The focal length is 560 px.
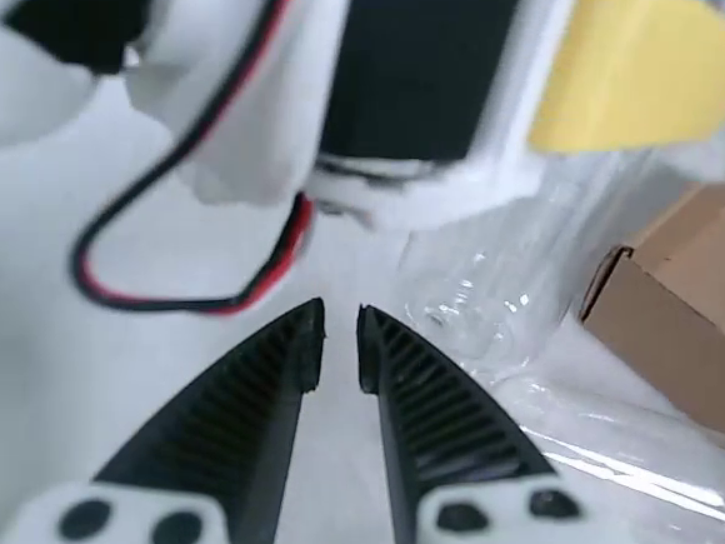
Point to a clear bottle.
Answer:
(496, 300)

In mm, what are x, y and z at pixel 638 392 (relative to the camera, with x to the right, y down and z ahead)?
(105, 46, 215)

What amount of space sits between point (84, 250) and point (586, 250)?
235 millimetres

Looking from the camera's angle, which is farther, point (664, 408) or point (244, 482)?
point (664, 408)

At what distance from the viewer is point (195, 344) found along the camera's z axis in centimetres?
23.6

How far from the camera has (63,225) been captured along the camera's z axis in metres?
0.275

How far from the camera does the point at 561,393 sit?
21.6 cm

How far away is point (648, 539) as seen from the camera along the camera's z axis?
0.184 meters

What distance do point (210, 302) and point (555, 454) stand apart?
0.152 m

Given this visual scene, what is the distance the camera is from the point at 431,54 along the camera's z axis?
0.271 ft

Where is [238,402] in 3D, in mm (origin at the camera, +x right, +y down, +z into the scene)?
(-22, 23, 103)

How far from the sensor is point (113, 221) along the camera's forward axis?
0.906 ft

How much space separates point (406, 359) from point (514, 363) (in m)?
0.122

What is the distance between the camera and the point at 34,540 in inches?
2.71

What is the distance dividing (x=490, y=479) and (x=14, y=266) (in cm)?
25.3

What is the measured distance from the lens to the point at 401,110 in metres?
0.085

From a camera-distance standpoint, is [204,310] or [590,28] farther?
[204,310]

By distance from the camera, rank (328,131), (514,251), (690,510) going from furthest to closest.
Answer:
1. (514,251)
2. (690,510)
3. (328,131)
